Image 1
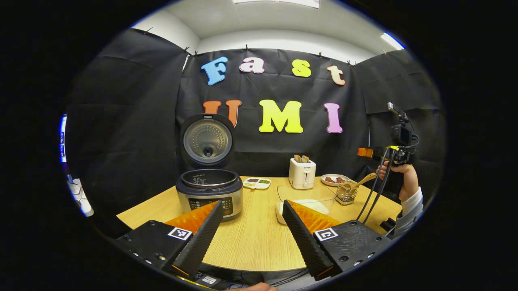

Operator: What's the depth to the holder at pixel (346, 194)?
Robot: Around 42.5 centimetres
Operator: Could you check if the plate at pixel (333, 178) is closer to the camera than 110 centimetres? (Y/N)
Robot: Y
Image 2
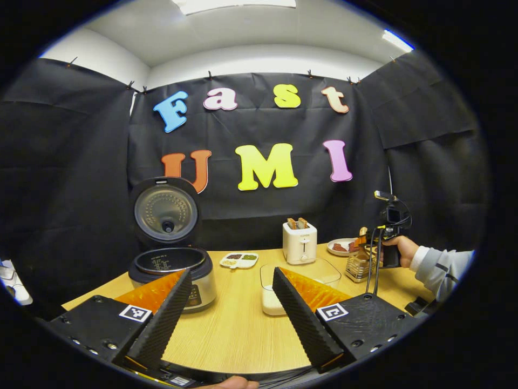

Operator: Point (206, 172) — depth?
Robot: Around 98.0 centimetres
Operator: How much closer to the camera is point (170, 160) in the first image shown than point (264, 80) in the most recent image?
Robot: 13.4 centimetres
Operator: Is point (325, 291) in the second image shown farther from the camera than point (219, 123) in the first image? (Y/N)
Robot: N
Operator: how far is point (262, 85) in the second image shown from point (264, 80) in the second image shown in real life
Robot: Around 5.8 centimetres
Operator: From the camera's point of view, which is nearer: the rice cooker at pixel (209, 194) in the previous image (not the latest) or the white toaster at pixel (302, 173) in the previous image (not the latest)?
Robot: The rice cooker
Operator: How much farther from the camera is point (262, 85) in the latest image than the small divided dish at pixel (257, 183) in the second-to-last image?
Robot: 28.3 centimetres
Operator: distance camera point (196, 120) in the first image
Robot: Around 44.6 centimetres
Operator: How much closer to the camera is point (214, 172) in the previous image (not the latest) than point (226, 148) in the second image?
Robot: 50.0 centimetres
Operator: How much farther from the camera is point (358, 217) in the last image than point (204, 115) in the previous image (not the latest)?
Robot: 54.6 centimetres
